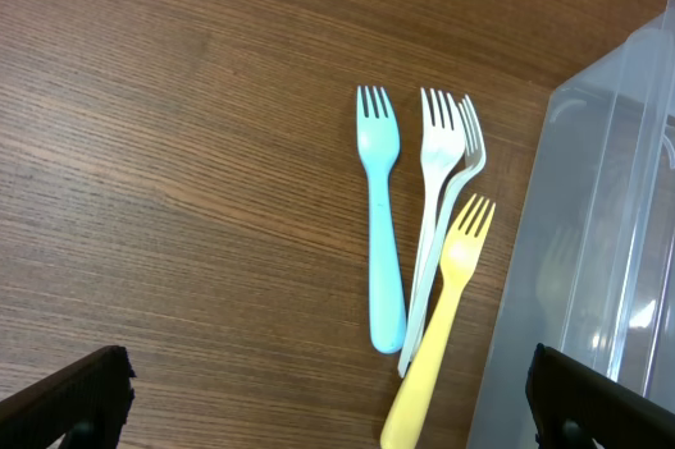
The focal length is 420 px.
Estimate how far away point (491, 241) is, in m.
0.265
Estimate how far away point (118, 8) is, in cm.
22.6
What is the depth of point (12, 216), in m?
0.207
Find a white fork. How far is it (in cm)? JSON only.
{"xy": [468, 118], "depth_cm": 25.3}
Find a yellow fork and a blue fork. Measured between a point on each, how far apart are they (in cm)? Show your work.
Yellow fork: at (468, 229), depth ≈ 25.8 cm
Blue fork: at (377, 128), depth ≈ 24.2 cm
Difference across the image ≈ 8.3 cm
Depth difference = 25.8 - 24.2 = 1.6 cm
Straight-line distance = sqrt(difference across the image^2 + depth difference^2) = sqrt(8.3^2 + 1.6^2) = 8.5 cm
